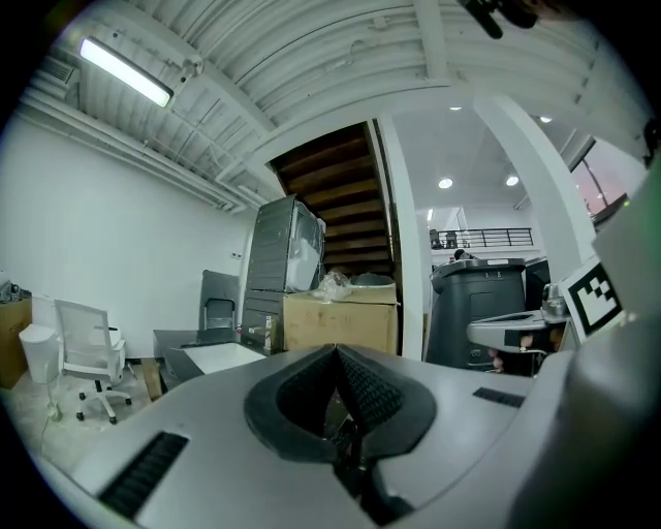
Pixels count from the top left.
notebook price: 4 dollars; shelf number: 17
Prompt: i need the depth for the spot at [221, 358]
Response: About 2 feet

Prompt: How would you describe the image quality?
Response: The room is well lit, but the picture is a bit soft, with strong fisheye distortion and dark corners.

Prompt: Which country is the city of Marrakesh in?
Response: Marrakesh is in Morocco.

Prompt: Compute the depth of the surface at [244, 350] in camera coordinates.
Response: About 2 feet

Prompt: the surface at [407, 148] vs the surface at [191, 276], which is further away
Response: The surface at [407, 148]

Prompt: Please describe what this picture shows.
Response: A fisheye view over a black gripper shows a white-walled room with a white office chair on the left, a cardboard box in the middle, a large dark bin on the right and an exposed metal ceiling.

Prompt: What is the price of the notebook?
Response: The notebook costs 4 dollars.

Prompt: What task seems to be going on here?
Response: Unclear; the gripper looks empty

